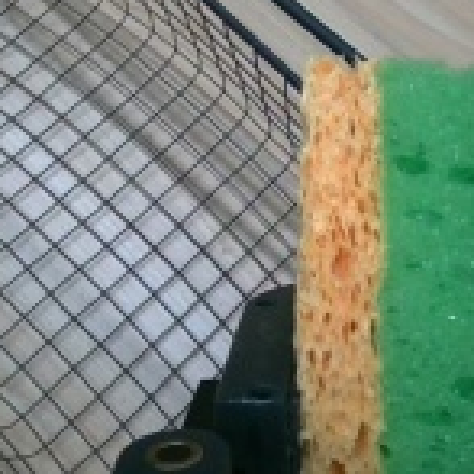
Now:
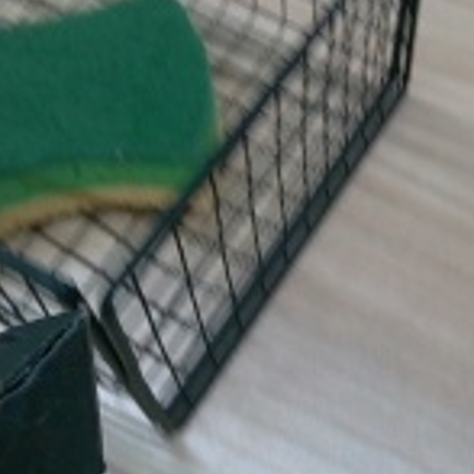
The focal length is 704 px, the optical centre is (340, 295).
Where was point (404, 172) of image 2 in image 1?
hidden
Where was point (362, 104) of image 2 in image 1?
hidden
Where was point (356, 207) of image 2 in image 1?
out of view
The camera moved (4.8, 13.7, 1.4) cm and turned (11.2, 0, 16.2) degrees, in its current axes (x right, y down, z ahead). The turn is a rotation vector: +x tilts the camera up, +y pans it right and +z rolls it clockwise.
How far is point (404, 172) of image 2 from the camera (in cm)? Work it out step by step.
In image 1: hidden, so can't triangulate
Estimated depth ≈ 23.2 cm
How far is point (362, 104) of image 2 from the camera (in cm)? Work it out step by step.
In image 1: hidden, so can't triangulate
Estimated depth ≈ 24.4 cm
